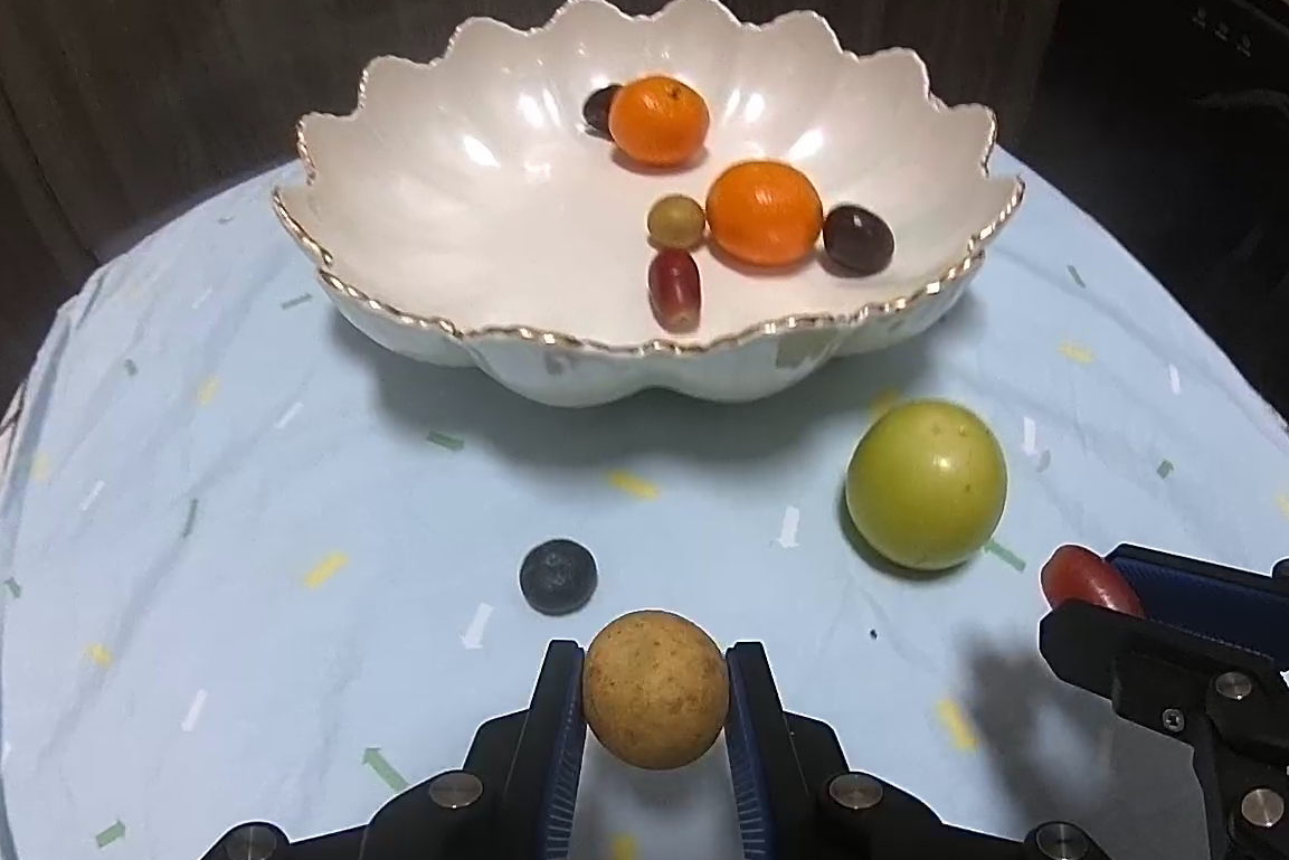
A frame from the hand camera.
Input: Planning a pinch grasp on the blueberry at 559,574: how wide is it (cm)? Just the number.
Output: 2.2
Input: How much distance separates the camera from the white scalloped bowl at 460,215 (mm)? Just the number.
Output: 285
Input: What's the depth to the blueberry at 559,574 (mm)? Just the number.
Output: 187
